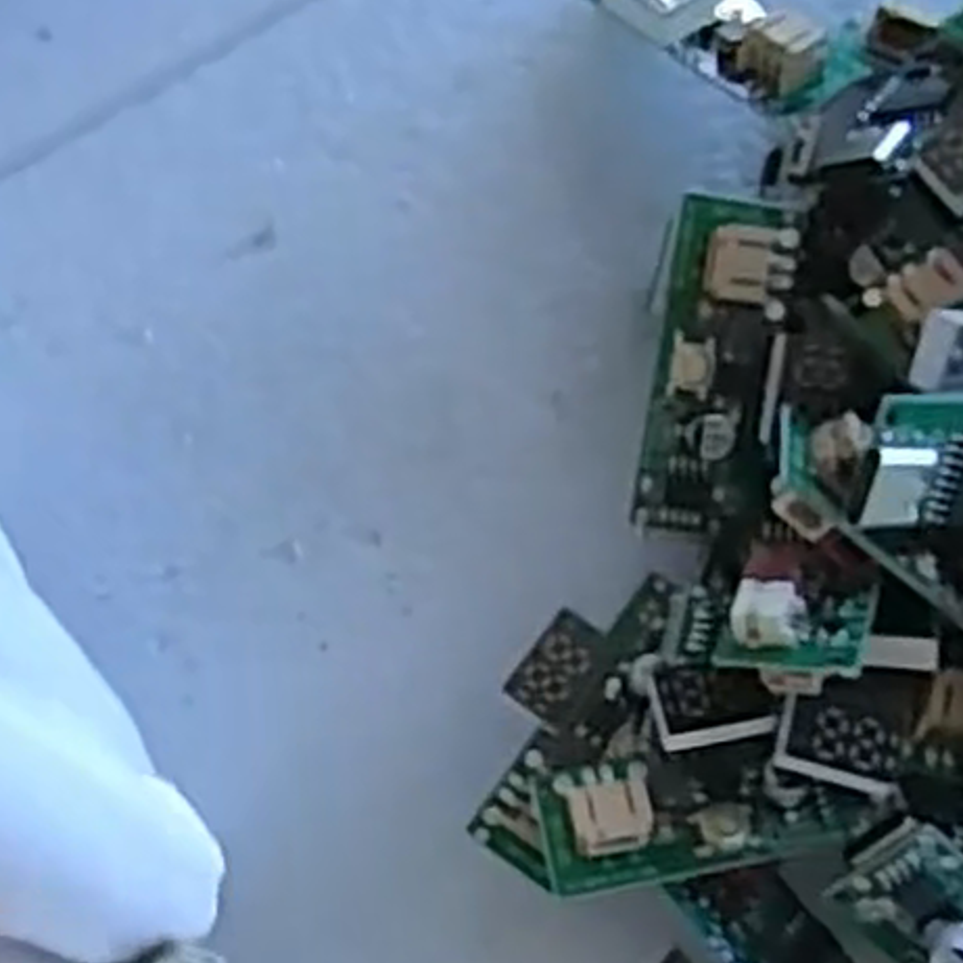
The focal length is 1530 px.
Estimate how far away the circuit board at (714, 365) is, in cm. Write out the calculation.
Endpoints: (740, 198), (688, 536)
Physical size ~ 3.8 cm
Apparent size = sqrt((740 - 688)**2 + (536 - 198)**2) = 342 px
Depth = focal length * physical size / apparent size = 1530 * 3.8 / 342 = 17.0 cm
